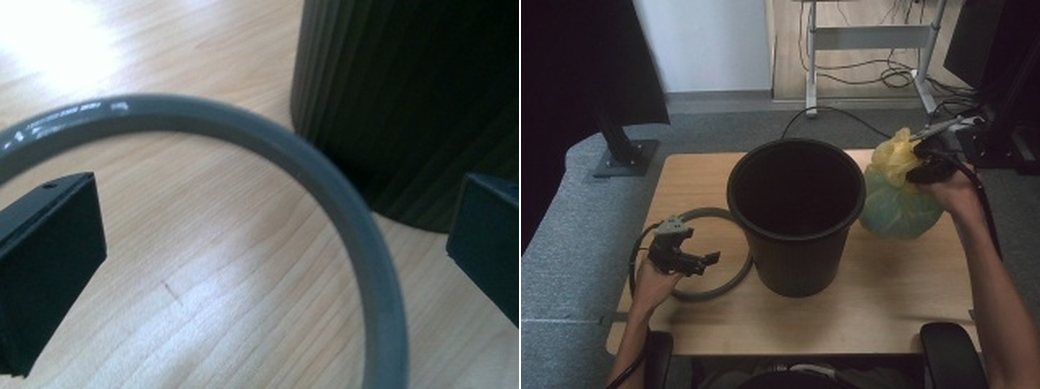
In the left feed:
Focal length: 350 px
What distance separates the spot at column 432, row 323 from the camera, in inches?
approximately 7.3 in
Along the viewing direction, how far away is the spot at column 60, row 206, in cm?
approximately 7.4 cm
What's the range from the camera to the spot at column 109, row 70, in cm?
approximately 27.2 cm
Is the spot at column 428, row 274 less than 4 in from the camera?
no
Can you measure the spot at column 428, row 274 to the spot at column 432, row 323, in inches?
approximately 1.1 in
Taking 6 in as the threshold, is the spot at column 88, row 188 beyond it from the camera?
no
